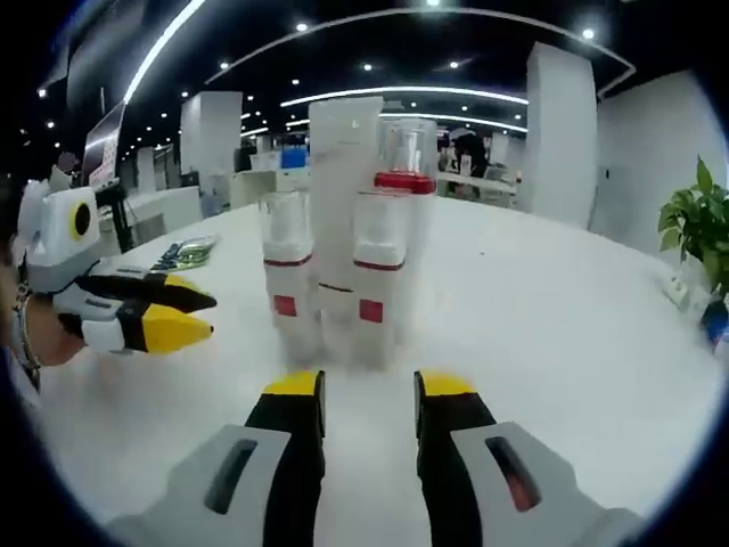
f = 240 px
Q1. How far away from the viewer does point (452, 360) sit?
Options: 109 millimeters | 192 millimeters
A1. 192 millimeters

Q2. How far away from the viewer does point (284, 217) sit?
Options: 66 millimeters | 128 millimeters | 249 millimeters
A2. 128 millimeters

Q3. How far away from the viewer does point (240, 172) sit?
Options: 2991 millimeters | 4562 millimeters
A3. 2991 millimeters

